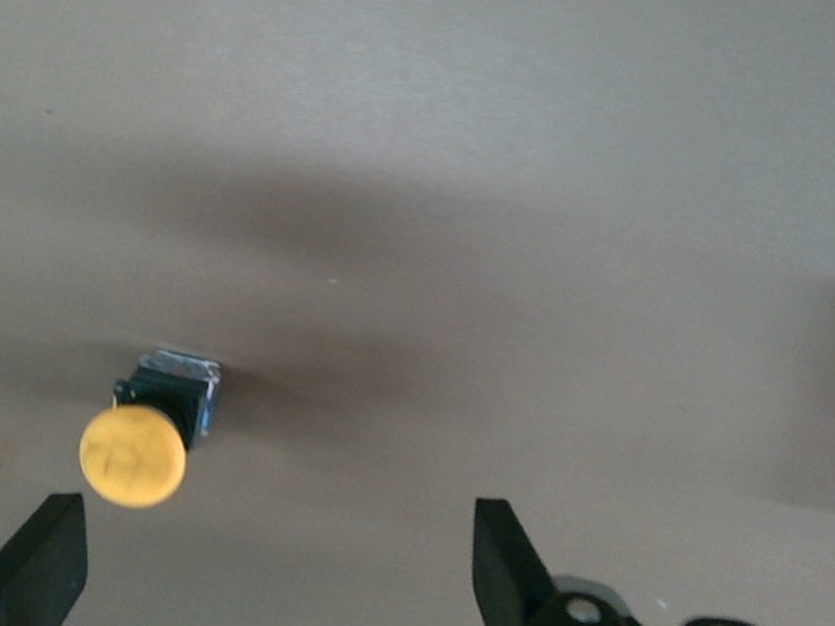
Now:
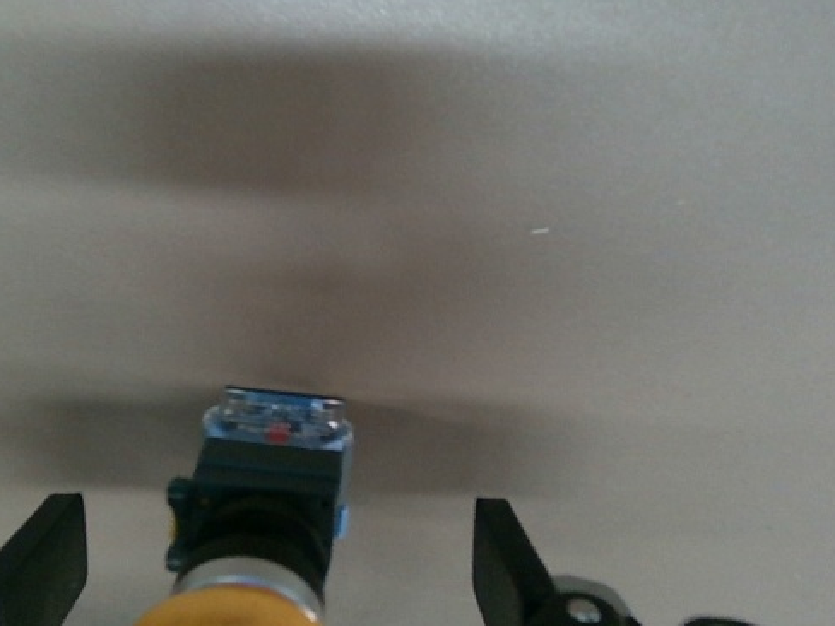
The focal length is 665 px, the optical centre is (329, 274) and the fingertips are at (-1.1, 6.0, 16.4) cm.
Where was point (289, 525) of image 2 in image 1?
[174, 405]
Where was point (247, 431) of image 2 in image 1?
[162, 367]
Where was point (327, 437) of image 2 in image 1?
[204, 375]
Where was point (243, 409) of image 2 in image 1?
[163, 359]
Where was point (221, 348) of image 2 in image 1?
[157, 324]
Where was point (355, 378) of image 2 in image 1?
[227, 351]
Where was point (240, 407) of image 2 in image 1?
[161, 358]
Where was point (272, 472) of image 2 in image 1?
[170, 385]
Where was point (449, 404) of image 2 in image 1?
[277, 372]
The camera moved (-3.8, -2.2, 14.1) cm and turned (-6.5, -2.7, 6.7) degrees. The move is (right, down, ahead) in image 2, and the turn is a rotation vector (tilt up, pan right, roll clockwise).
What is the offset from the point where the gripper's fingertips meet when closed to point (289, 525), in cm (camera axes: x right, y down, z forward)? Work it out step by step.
Match in image 1: (174, 405)
Lens distortion: small
Without the rotation = (174, 405) rotated by (6.5, 2.7, -6.7) degrees = (221, 342)
Parallax in y = 342 - 525 = -183 px
Pixels from centre = 342 - 274 = 68 px
Depth = (focal length × move down - pixels from centre × move ahead) / parallax = (665 × (-2.2) - 68 × 14.1) / (-183) = (-1463 - 958.8) / (-183) = -2421.8 / (-183) = 13.2 cm
Right of the camera = (x - centre x) × depth / focal length = (289 - 329) × 13.2 / 665 = -0.8 cm
Down from the camera = (y - centre y) × depth / focal length = (525 - 274) × 13.2 / 665 = 5.0 cm
From the fingertips = (right, down, depth) - fingertips = (-0.8, 5.0, 13.2) - (-1.1, 6.0, 16.4) = (0.3, -1.0, -3.2) cm
Between the fingers? maybe
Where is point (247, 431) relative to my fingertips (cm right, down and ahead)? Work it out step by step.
Match in image 1: (162, 367)
Lens distortion: small
Without the rotation = (162, 367) rotated by (6.5, 2.7, -6.7) degrees = (204, 307)
Parallax in y = 307 - 431 = -124 px
Pixels from centre = 307 - 274 = 33 px
Depth = (focal length × move down - pixels from centre × move ahead) / parallax = (665 × (-2.2) - 33 × 14.1) / (-124) = (-1463 - 465.3) / (-124) = -1928.3 / (-124) = 15.6 cm
Right of the camera = (x - centre x) × depth / focal length = (247 - 329) × 15.6 / 665 = -1.9 cm
Down from the camera = (y - centre y) × depth / focal length = (431 - 274) × 15.6 / 665 = 3.7 cm
From the fingertips = (right, down, depth) - fingertips = (-1.9, 3.7, 15.6) - (-1.1, 6.0, 16.4) = (-0.8, -2.3, -0.8) cm
Between the fingers? no
